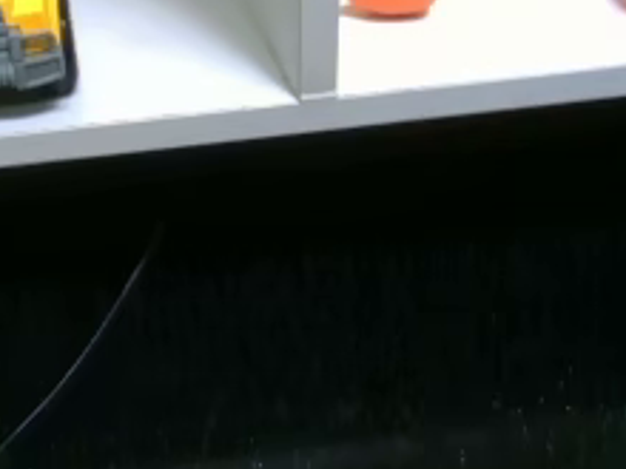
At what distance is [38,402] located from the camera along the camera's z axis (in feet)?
1.025

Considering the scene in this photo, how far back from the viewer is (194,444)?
0.985ft

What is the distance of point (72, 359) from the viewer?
33.1cm

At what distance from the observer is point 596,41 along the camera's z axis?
1.092ft

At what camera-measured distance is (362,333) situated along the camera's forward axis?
348 millimetres

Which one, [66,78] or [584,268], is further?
[584,268]

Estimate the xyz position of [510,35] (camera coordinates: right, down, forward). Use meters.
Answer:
(0.066, -0.069, 0.336)

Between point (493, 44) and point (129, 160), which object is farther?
point (129, 160)

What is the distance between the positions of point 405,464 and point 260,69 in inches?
5.42

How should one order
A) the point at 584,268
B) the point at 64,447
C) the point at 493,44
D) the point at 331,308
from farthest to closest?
the point at 584,268
the point at 331,308
the point at 493,44
the point at 64,447

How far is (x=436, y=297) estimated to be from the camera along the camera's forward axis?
0.367 m

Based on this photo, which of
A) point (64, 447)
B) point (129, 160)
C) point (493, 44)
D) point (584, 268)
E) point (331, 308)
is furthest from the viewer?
point (129, 160)

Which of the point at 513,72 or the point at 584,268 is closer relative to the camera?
the point at 513,72

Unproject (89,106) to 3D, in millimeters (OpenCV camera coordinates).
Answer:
(-73, -42, 295)

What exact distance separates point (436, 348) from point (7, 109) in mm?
173

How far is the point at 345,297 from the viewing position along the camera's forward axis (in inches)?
14.39

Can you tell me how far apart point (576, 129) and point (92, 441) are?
291 mm

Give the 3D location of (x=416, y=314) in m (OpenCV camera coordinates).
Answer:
(0.037, 0.030, 0.359)

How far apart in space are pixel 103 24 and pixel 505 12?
5.87 inches

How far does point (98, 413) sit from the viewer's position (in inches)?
12.21

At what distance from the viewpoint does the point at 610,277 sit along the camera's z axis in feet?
1.250

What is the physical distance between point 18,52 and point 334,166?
20.0 cm

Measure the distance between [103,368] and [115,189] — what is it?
0.122 m
